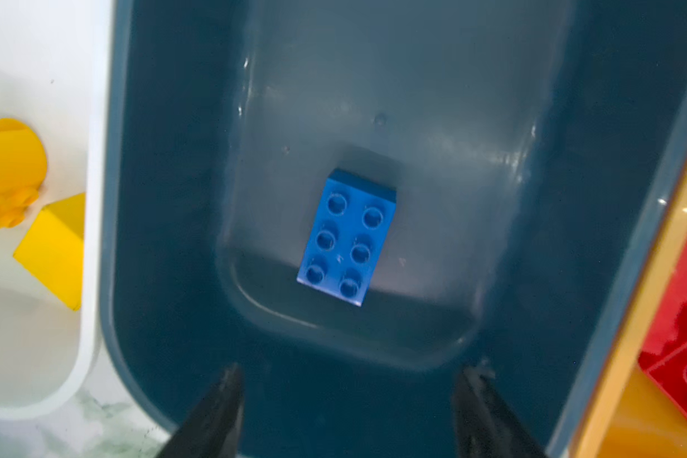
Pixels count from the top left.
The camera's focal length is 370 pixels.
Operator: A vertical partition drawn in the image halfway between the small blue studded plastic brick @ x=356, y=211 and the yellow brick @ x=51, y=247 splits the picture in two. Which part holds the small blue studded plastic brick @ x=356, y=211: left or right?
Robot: right
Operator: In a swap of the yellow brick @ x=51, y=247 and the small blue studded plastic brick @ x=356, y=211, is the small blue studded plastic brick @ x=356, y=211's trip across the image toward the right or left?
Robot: left
